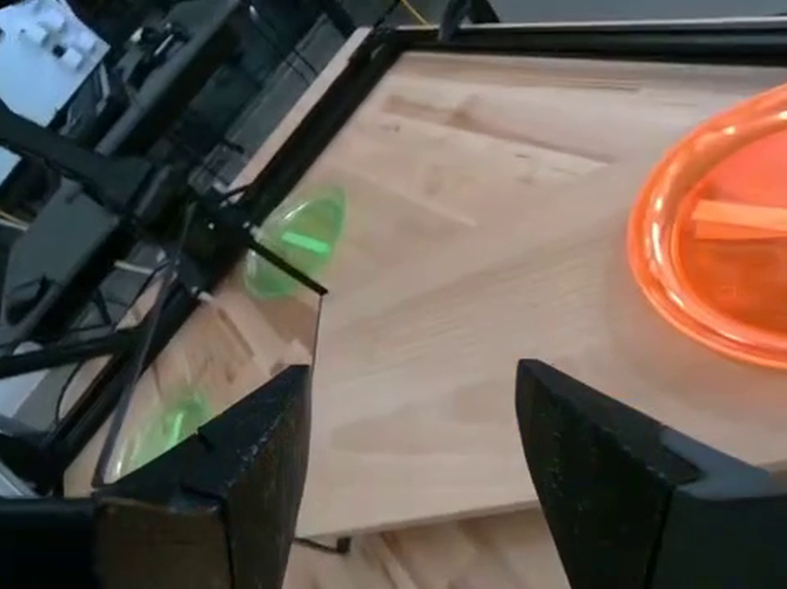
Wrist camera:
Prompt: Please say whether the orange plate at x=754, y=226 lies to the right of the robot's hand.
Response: Yes

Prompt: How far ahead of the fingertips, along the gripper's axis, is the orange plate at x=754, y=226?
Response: 6.3 inches

